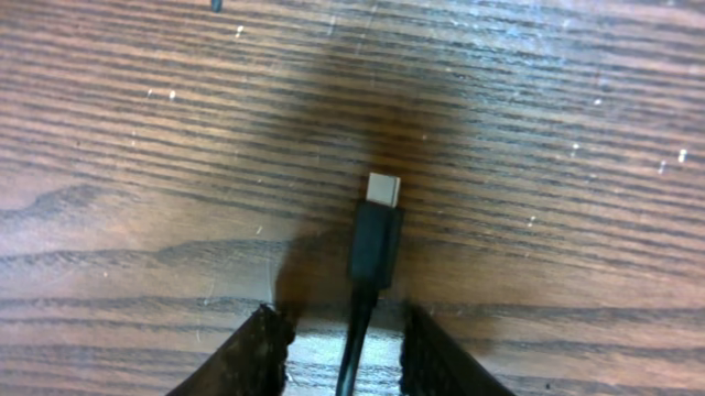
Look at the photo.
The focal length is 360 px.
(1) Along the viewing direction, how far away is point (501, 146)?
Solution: 3 inches
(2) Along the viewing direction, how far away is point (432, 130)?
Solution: 3 inches
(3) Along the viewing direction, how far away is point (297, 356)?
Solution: 4 inches
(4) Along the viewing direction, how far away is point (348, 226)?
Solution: 4 inches
